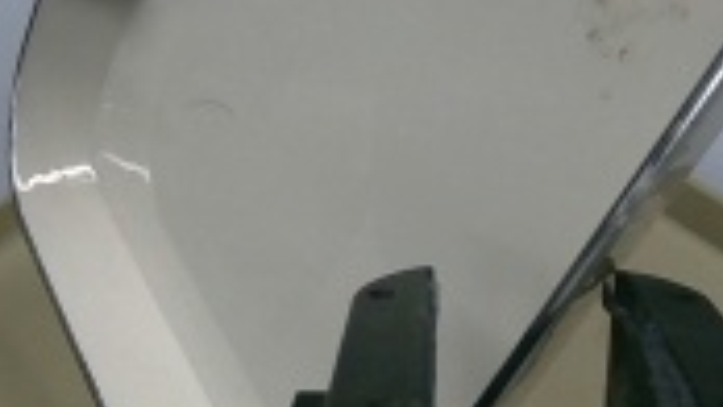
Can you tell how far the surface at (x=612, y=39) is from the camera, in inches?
4.3 in

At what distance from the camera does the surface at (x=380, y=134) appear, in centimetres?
14.8 cm

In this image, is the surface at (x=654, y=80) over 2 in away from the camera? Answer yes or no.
yes

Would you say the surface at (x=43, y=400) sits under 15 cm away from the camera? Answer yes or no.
no

